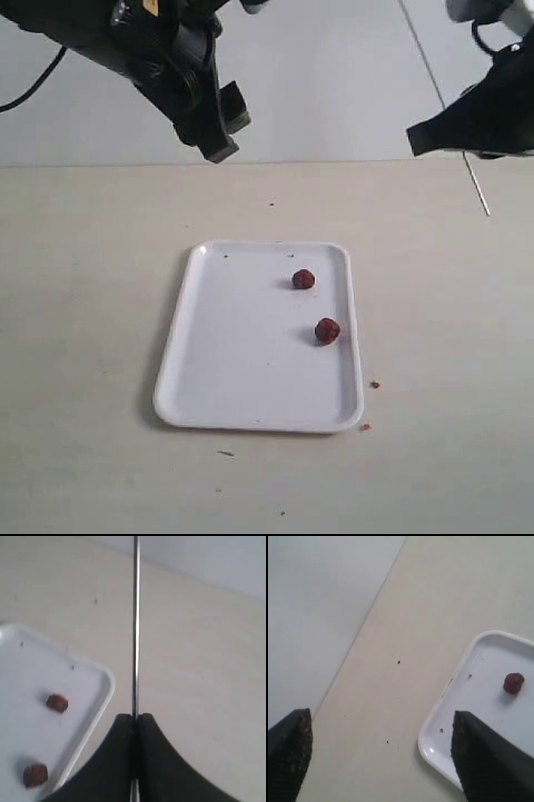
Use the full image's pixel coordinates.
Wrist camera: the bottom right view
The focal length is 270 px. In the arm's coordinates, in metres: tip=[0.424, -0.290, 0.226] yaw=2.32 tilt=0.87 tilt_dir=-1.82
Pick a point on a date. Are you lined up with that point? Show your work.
Date: pixel (513, 682)
Spot straight below the gripper: (497, 745)
Error right in the image ≈ 0.029 m
Error up in the image ≈ 0.068 m
Image right, in the arm's axes = (cos(yaw), sin(yaw)) = (cos(2.32), sin(2.32)) = (-0.681, 0.732)
Image up, in the arm's axes = (-sin(yaw), cos(yaw)) = (-0.732, -0.681)
Move = error right × image right + error up × image up = 0.029 × (-0.681, 0.732) + 0.068 × (-0.732, -0.681) = (-0.070, -0.025) m
New position = tip + move = (0.424, -0.290) + (-0.070, -0.025) = (0.354, -0.315) m
Length of the move = √((-0.070)² + (-0.025)²) = 0.074 m
Lined up (within 0.02 m)? 0.074 ≥ 0.02, so no
